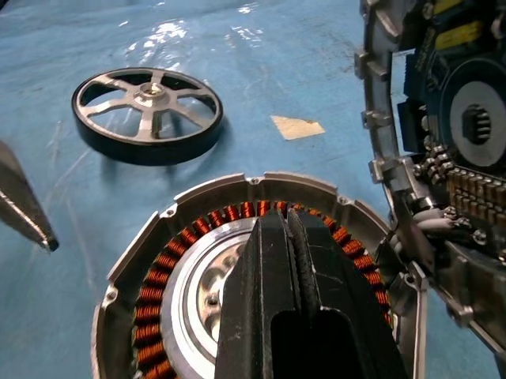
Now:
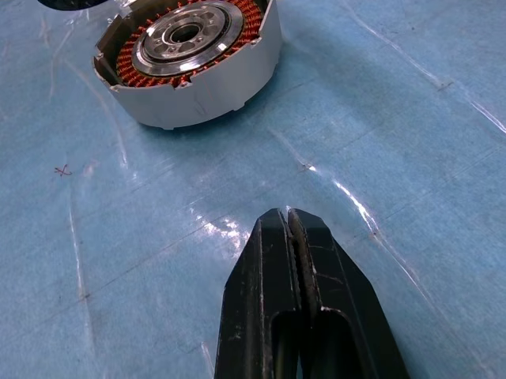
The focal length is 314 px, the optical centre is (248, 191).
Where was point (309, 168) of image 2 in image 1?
out of view
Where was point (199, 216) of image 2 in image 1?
out of view
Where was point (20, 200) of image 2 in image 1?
out of view
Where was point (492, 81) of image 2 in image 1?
out of view
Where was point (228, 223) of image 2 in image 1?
out of view
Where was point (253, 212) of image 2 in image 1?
out of view
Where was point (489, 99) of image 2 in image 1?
out of view
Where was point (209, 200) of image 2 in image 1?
out of view
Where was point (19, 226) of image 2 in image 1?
out of view
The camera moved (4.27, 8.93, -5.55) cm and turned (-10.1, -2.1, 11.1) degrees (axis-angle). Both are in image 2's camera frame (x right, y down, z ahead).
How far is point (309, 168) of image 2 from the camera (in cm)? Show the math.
In image 1: out of view, so can't triangulate
Estimated depth: about 13.0 cm
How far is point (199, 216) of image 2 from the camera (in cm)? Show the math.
In image 1: out of view, so can't triangulate
Estimated depth: about 13.4 cm
